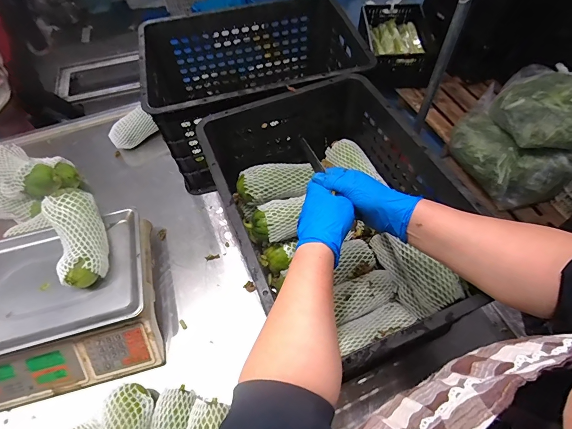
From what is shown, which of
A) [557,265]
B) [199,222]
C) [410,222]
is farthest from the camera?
[199,222]

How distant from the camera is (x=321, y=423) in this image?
290 millimetres

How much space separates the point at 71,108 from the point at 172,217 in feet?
5.348

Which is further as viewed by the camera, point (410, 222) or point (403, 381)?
point (403, 381)

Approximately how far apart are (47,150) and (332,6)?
36.15 inches

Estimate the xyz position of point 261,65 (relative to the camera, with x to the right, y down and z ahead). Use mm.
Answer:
(-73, -444, 1004)

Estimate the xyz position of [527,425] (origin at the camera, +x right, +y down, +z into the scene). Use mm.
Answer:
(158, 138, 220)

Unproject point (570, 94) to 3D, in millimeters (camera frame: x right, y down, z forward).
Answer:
(1278, -538, 1509)

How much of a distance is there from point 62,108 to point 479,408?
7.840 feet

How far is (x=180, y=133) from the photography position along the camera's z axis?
71.6 cm

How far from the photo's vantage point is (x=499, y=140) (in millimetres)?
1673

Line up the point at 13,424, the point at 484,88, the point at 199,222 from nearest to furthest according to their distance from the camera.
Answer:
the point at 13,424
the point at 199,222
the point at 484,88

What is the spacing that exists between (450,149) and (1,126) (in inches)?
83.78

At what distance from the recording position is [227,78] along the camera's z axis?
1.008 metres

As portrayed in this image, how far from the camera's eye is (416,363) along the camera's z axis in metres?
0.709

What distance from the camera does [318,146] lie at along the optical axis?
81.2 cm

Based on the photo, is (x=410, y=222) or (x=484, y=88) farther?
(x=484, y=88)

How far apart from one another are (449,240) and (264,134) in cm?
50.4

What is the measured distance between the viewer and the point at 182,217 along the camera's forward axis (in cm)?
91.1

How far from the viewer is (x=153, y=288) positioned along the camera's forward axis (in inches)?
27.79

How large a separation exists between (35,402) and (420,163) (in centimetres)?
81.9

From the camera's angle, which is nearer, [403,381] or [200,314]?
[403,381]

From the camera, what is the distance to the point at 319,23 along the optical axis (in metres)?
0.907
